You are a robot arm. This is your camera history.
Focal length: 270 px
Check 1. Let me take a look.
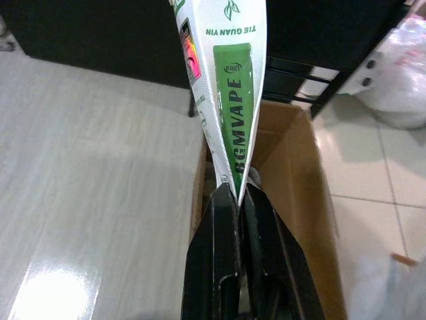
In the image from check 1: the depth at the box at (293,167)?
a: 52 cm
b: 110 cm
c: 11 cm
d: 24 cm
a
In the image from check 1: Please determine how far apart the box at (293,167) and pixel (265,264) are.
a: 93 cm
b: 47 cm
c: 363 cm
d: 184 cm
b
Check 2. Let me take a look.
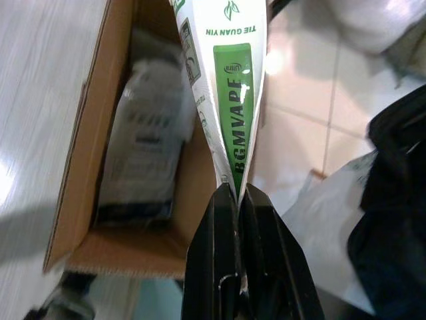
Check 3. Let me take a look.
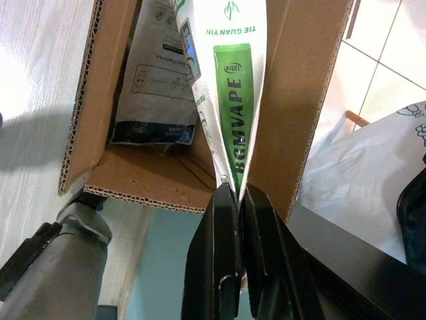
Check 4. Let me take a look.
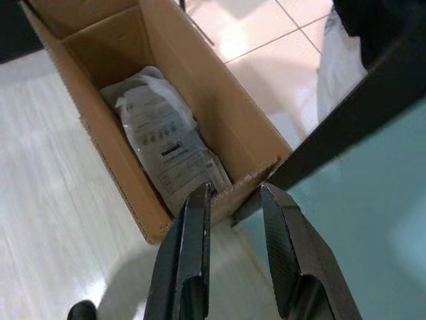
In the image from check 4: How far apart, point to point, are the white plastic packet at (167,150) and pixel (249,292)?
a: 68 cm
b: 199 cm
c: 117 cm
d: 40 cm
d
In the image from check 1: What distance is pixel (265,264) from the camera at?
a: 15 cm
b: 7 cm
b
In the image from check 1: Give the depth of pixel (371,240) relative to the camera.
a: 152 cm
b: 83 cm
b
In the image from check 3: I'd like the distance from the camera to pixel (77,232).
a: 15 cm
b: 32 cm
b
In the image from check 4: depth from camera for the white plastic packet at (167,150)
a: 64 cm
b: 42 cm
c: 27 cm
a
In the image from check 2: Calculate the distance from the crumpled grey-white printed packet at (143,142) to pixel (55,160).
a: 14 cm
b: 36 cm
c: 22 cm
c
